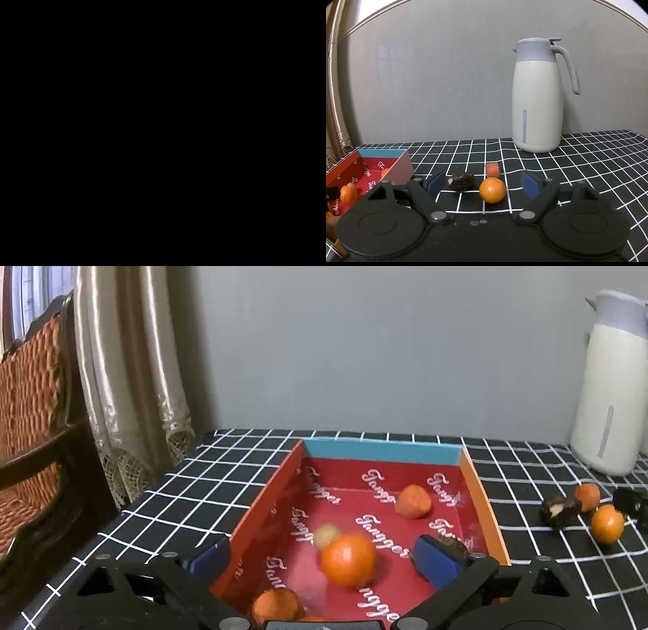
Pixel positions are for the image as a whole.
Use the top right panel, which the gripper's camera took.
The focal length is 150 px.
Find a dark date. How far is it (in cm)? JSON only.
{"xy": [461, 181], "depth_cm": 22.1}
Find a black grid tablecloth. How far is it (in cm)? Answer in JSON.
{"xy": [587, 161], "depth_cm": 27.2}
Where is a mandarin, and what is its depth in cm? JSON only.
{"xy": [492, 190], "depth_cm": 19.6}
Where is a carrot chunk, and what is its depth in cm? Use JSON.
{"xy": [492, 170], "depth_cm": 24.7}
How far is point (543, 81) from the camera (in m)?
0.28
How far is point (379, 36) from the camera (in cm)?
36.0
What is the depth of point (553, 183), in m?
0.09
